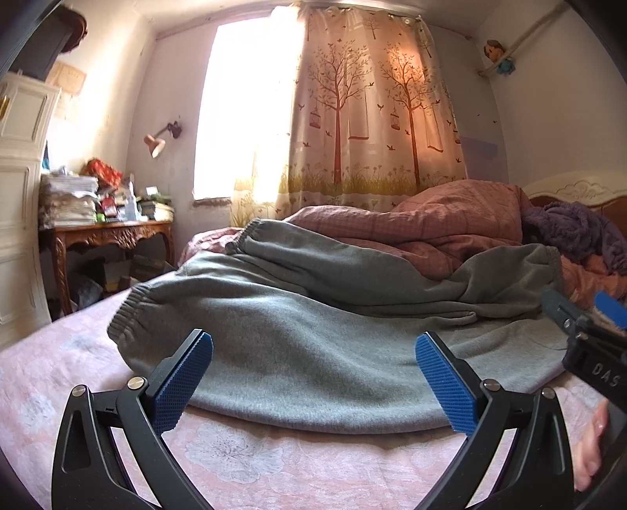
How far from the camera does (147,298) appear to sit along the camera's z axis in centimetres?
26.1

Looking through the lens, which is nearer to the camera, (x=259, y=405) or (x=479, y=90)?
(x=259, y=405)

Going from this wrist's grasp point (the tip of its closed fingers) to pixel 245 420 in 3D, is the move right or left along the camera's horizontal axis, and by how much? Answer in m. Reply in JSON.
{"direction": "left", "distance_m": 0.061}

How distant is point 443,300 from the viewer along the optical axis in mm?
410

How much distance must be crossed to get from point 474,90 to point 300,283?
80.69 inches

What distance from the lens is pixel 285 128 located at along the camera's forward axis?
123.4cm

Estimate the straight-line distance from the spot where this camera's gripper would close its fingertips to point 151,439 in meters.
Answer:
0.102

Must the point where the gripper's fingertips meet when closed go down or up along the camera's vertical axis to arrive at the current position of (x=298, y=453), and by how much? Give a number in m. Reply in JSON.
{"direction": "down", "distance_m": 0.116}

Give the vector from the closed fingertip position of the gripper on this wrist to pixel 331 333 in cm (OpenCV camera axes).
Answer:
(2.6, 6.3, 18.9)

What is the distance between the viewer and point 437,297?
1.332 feet

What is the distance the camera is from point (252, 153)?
126.2 cm

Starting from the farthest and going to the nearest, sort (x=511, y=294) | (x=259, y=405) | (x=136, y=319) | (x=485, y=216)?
(x=485, y=216) > (x=511, y=294) > (x=136, y=319) > (x=259, y=405)

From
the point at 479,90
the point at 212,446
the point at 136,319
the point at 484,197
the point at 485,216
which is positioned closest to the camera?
the point at 212,446

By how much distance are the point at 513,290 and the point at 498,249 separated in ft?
0.314

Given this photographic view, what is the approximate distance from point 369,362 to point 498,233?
0.485 m

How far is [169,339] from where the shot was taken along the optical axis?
24.8cm

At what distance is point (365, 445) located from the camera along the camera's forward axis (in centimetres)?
15.3

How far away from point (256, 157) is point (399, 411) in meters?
1.369

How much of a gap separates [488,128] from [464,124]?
0.855ft

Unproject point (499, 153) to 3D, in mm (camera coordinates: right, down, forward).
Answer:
(1434, -832, 1295)

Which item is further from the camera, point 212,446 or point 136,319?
point 136,319

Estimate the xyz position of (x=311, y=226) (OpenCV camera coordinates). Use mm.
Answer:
(-2, -77, 521)

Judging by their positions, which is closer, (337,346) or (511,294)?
(337,346)

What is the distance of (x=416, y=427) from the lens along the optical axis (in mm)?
154

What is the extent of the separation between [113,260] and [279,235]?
1.259 metres

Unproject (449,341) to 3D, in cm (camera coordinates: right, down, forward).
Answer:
(21.5, 12.5, 32.0)

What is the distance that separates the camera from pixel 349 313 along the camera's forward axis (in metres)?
0.387
